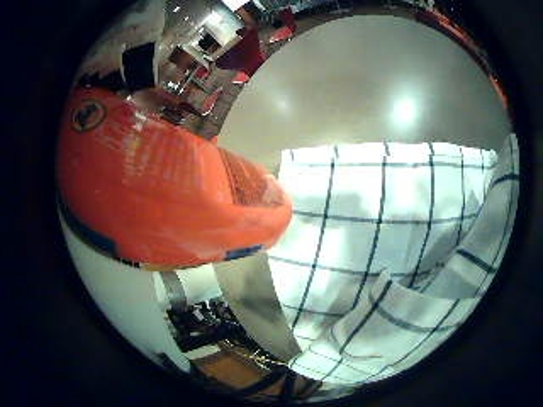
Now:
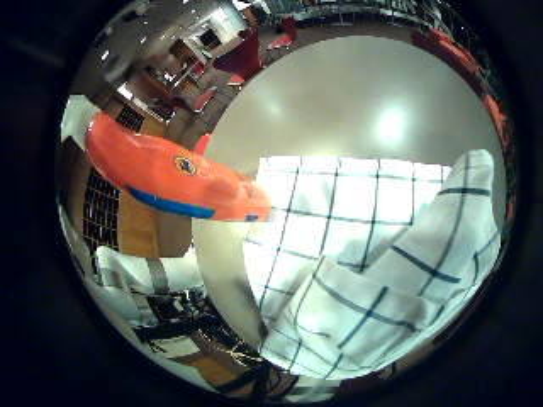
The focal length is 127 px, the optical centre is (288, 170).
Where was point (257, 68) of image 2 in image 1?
[260, 63]
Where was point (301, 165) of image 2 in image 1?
[334, 156]
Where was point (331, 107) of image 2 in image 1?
[359, 84]
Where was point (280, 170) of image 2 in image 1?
[309, 164]
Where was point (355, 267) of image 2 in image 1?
[407, 276]
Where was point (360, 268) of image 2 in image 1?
[412, 277]
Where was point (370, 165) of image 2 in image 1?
[421, 150]
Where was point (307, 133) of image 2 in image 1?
[337, 115]
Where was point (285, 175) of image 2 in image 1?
[317, 170]
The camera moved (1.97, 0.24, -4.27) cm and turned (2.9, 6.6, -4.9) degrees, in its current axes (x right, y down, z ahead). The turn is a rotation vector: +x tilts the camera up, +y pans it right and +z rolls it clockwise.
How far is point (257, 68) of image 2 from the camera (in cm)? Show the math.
Match in image 1: (260, 63)
Lens distortion: too large to triangulate
Depth by eye: about 103.8 cm
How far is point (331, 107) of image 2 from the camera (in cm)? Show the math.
Match in image 1: (359, 84)
Lens distortion: too large to triangulate
Depth by eye: about 21.4 cm
